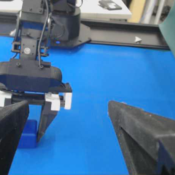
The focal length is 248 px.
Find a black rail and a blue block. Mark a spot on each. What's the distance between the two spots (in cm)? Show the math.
Black rail: at (122, 36), depth: about 84.9 cm
Blue block: at (27, 134), depth: about 43.3 cm
Difference across the image: about 36.9 cm
Depth difference = 84.9 - 43.3 = 41.6 cm
Straight-line distance = sqrt(difference across the image^2 + depth difference^2) = sqrt(36.9^2 + 41.6^2) = 55.6 cm
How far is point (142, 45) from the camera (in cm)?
79.1
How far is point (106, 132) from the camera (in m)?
0.50
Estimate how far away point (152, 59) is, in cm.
74.7
